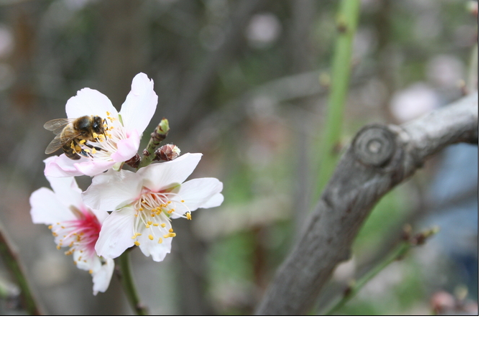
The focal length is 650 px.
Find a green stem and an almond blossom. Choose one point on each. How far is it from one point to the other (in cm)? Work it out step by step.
Green stem: pixel (341, 65), depth ≈ 27.7 cm
Almond blossom: pixel (149, 204), depth ≈ 19.4 cm
Offset in the image plane ≈ 9.0 cm
Depth offset = 27.7 − 19.4 = 8.3 cm
Straight-line distance = √(offset in the image plane² + depth offset²) = √(9.0² + 8.3²) = 12.2 cm
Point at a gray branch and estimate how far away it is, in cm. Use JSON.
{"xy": [360, 196], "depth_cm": 20.8}
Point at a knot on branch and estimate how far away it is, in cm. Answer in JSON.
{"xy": [374, 145], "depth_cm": 20.2}
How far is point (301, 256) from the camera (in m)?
0.221
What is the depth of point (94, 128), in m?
0.197
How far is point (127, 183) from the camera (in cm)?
18.2
